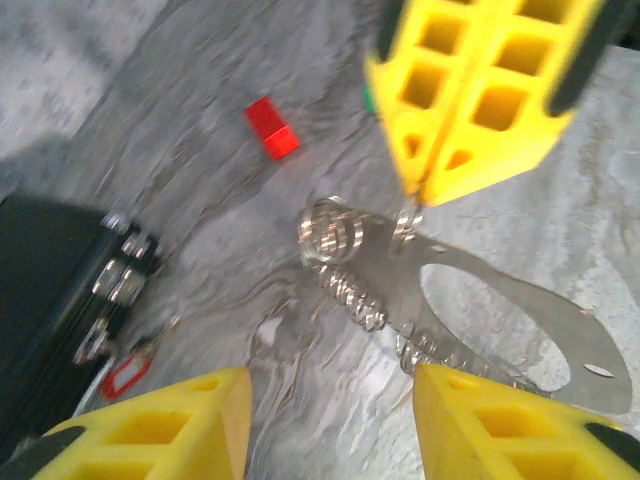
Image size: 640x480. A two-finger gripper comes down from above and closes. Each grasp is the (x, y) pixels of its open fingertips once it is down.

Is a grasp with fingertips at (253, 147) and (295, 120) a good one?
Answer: Yes

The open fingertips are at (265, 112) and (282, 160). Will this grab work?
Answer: Yes

